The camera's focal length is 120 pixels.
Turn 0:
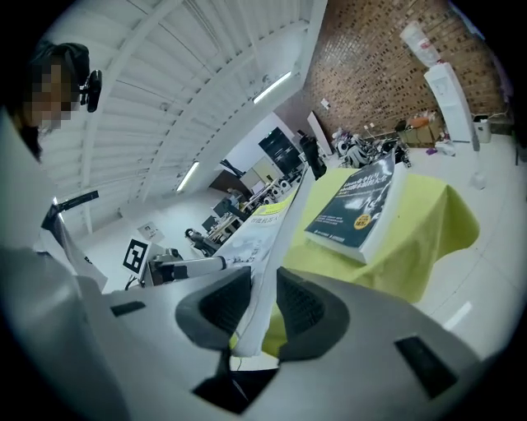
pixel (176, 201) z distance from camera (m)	3.84
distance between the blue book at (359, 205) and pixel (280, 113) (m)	6.30
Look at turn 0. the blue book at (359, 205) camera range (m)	0.21
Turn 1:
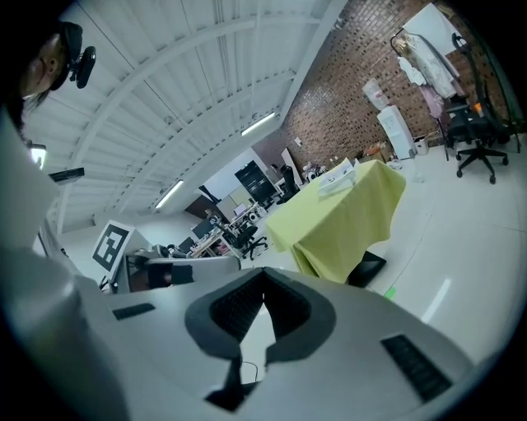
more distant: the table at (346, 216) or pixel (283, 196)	pixel (283, 196)
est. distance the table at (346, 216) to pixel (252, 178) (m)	5.46
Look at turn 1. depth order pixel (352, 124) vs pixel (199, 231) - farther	pixel (199, 231)
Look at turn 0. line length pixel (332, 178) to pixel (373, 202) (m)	0.40
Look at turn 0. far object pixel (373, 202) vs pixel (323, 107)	pixel (323, 107)
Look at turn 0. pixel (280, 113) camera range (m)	4.79
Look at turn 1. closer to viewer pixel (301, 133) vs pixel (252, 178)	pixel (301, 133)
